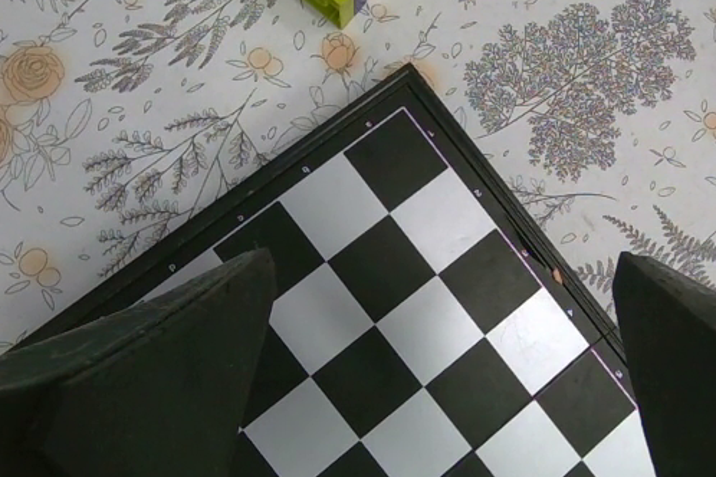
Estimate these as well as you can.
> the chessboard at 443,418 less than 8 cm from the end effector fingertips
no
